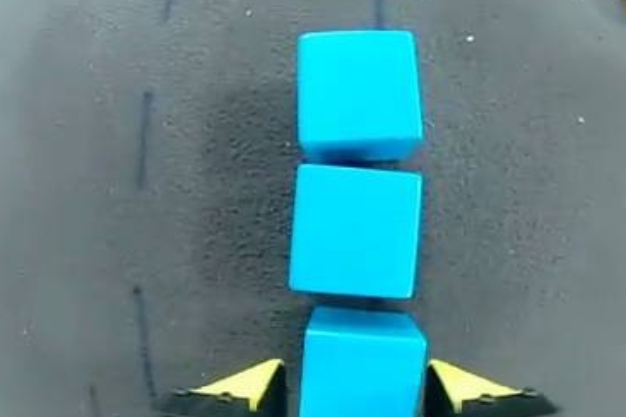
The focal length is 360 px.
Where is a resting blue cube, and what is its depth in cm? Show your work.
Location: (356, 214)
Opposite edges: (292, 227), (418, 236)
Span in pixels = sqrt((418 - 292)^2 + (236 - 227)^2) = 126 px
Actual span ≈ 2.9 cm
Depth = focal length * actual span / span in pixels = 360 * 2.9 / 126 = 8.3 cm
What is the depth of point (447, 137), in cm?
11.3
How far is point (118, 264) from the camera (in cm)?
10.9
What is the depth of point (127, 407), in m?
0.109
